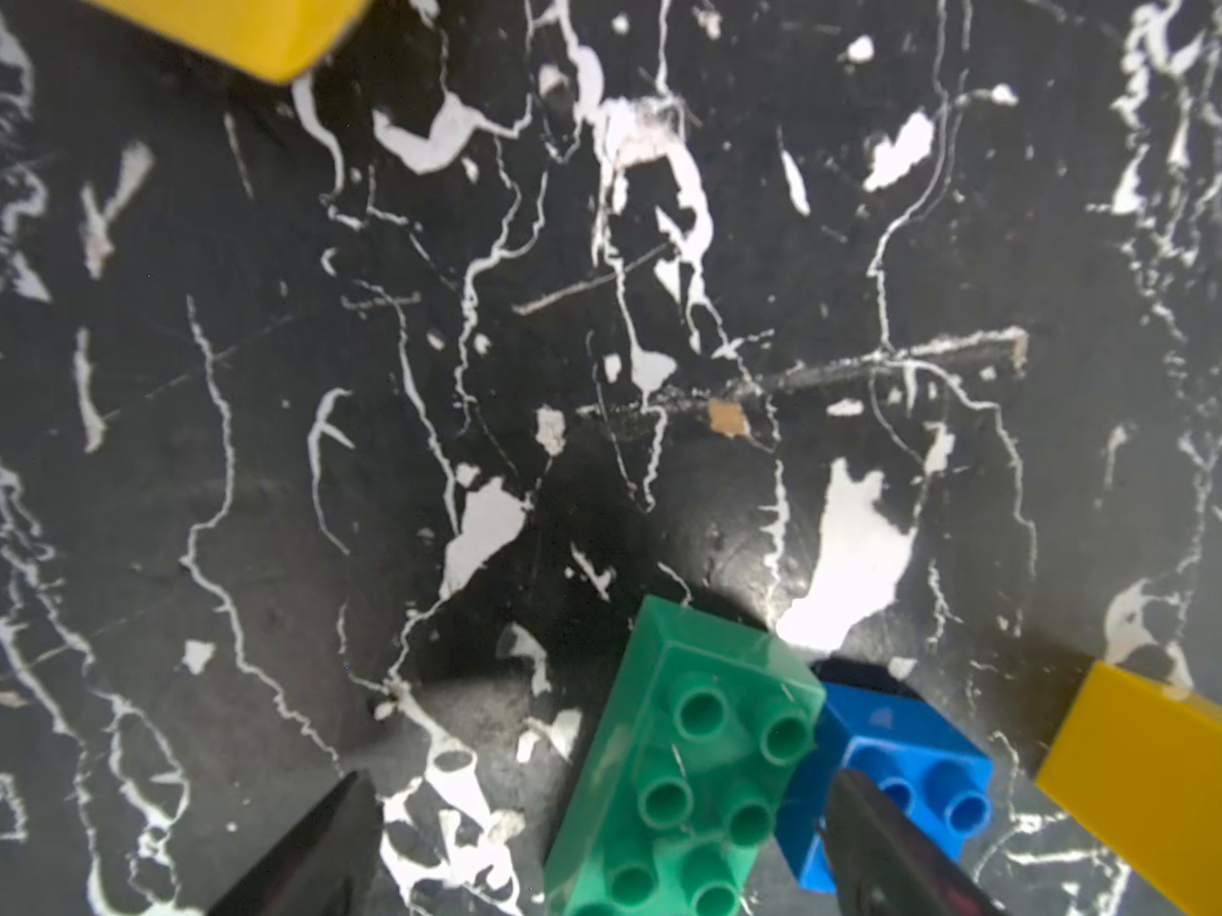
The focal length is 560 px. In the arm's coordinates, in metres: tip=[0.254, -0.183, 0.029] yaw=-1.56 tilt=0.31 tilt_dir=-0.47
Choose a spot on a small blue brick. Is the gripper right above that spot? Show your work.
Small blue brick: at (915, 777)
Going straight down, the gripper lands at: (607, 798)
Offset right in the image ~ 0.057 m
Offset up in the image ~ -0.002 m
Image right, in the arm's axes = (cos(yaw), sin(yaw)) = (cos(-1.56), sin(-1.56)) = (0.011, -1.000)
Image up, in the arm's axes = (-sin(yaw), cos(yaw)) = (1.000, 0.011)
Move = offset right * image right + offset up * image up = 0.057 * (0.011, -1.000) + (-0.002) * (1.000, 0.011) = (-0.001, -0.057) m
Target = tip + move = (0.254, -0.183) + (-0.001, -0.057) = (0.253, -0.240) m
Length of the move = sqrt((-0.001)**2 + (-0.057)**2) = 0.057 m
Lined up (within 0.02 m)? 0.057 >= 0.02, so no
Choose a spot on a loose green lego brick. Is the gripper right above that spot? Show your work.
Loose green lego brick: at (682, 802)
Going straight down, the gripper lands at: (607, 798)
Offset right in the image ~ 0.012 m
Offset up in the image ~ 0.002 m
Image right, in the arm's axes = (cos(yaw), sin(yaw)) = (cos(-1.56), sin(-1.56)) = (0.011, -1.000)
Image up, in the arm's axes = (-sin(yaw), cos(yaw)) = (1.000, 0.011)
Move = offset right * image right + offset up * image up = 0.012 * (0.011, -1.000) + 0.002 * (1.000, 0.011) = (0.002, -0.012) m
Target = tip + move = (0.254, -0.183) + (0.002, -0.012) = (0.256, -0.195) m
Length of the move = sqrt(0.002**2 + (-0.012)**2) = 0.012 m
Lined up (within 0.02 m)? 0.012 < 0.02, so yes
